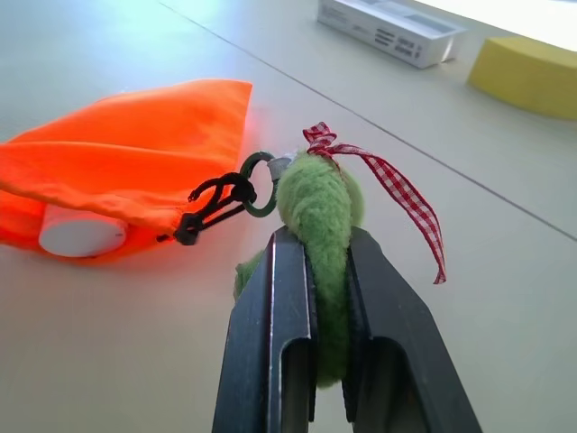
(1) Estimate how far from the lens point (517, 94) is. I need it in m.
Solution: Around 0.374m
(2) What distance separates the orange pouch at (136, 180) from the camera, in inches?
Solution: Around 7.5in
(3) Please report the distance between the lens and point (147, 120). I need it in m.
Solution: Around 0.228m
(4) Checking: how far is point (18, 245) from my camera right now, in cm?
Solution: Around 17.8cm
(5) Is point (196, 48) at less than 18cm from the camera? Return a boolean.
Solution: False
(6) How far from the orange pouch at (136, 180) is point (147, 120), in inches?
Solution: Around 2.3in
